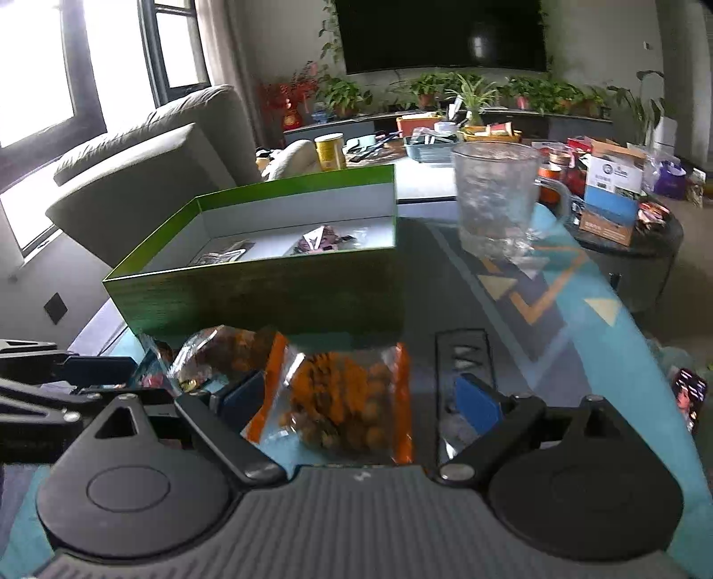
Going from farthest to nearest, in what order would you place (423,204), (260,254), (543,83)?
1. (543,83)
2. (423,204)
3. (260,254)

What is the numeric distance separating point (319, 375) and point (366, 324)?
0.242ft

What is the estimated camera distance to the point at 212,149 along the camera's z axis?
55.3 cm

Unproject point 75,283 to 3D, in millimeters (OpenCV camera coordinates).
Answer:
(-1050, -49, 885)

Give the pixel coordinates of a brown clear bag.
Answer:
(223, 356)

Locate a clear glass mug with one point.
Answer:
(495, 201)

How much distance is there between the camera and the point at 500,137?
830 millimetres

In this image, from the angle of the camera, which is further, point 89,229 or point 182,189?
point 89,229

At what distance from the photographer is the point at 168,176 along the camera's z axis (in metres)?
0.523

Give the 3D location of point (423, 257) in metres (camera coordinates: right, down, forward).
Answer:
(0.060, -0.037, 0.310)

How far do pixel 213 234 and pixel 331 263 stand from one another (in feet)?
0.955

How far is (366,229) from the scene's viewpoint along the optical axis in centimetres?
37.1

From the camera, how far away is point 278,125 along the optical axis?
86.73 inches

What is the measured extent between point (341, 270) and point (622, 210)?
27.72 inches

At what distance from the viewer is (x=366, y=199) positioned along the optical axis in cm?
38.0

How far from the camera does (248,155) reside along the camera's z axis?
0.659 meters

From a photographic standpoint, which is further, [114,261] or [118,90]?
[118,90]

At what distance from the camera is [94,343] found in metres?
0.277

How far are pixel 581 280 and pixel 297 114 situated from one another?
2.401 meters
